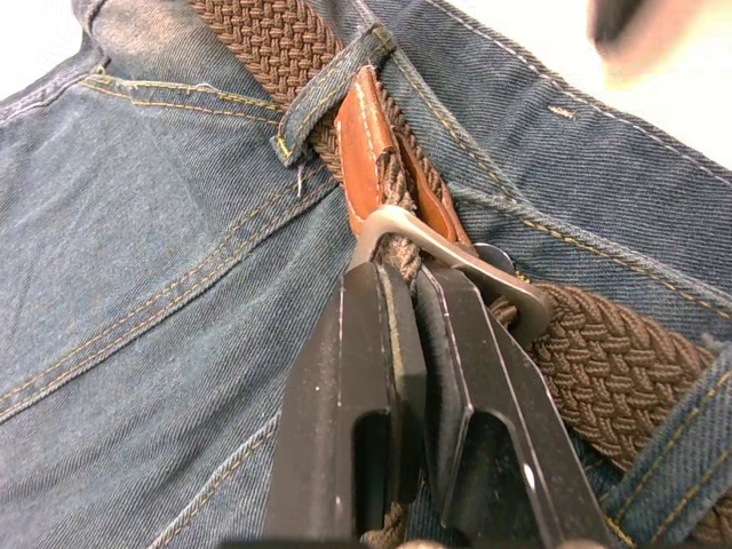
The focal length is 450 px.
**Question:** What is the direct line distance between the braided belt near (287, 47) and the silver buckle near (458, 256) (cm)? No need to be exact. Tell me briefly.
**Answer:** It comes to 8 cm.

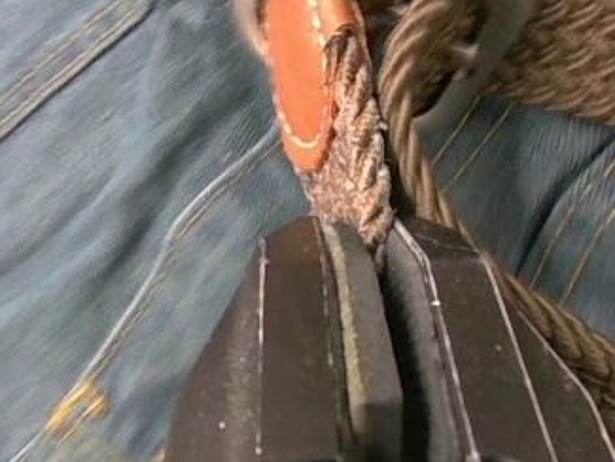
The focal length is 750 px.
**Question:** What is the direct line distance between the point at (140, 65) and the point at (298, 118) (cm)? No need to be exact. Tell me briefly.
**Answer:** It comes to 9 cm.

